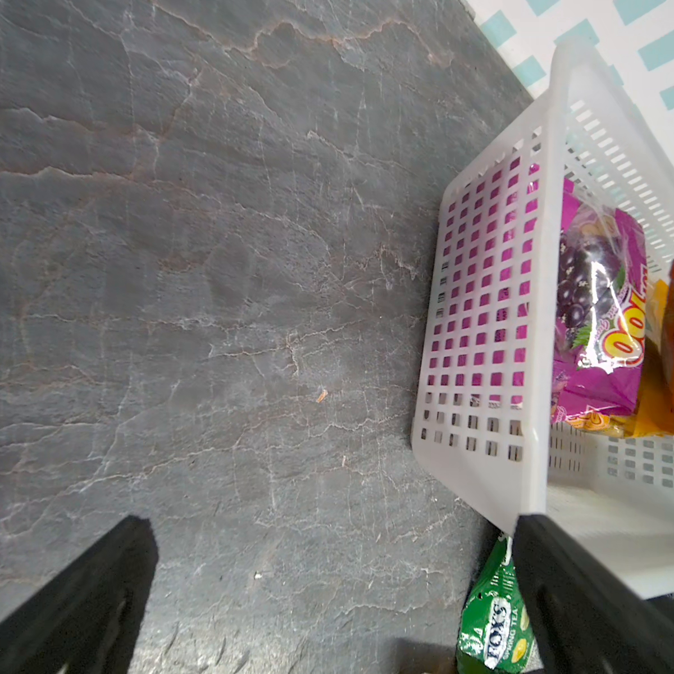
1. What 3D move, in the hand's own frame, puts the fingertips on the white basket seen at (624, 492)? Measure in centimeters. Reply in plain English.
Measured from the fingertips in the gripper's frame, the white basket seen at (624, 492) lies 29.1 centimeters to the right, 21.7 centimeters down and 20.0 centimeters forward.
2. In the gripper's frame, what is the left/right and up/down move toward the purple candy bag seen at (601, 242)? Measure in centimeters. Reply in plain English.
Aligning the claw with the purple candy bag seen at (601, 242) in the gripper's frame takes 17.8 centimeters to the right and 2.3 centimeters up.
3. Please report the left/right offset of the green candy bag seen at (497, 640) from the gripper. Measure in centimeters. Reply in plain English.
The side-to-side move that centers the gripper on the green candy bag seen at (497, 640) is 12.2 centimeters to the right.
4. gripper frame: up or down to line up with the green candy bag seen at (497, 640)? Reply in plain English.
In the gripper frame, pointing straight at the green candy bag seen at (497, 640) requires the gripper to move down.
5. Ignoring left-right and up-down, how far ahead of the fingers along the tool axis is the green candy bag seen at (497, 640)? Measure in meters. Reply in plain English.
Along the gripper's pointing direction, the green candy bag seen at (497, 640) lies ahead of the fingertips by 0.086 meters.
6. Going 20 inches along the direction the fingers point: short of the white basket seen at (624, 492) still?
No
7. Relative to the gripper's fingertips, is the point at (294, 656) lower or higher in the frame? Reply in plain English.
The point at (294, 656) is lower in the frame.
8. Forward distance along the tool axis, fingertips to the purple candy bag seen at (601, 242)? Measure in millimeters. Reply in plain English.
The approach depth from the fingertips to the purple candy bag seen at (601, 242) is about 180 millimeters.
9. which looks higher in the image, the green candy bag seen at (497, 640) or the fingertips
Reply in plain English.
The fingertips are higher in the image.
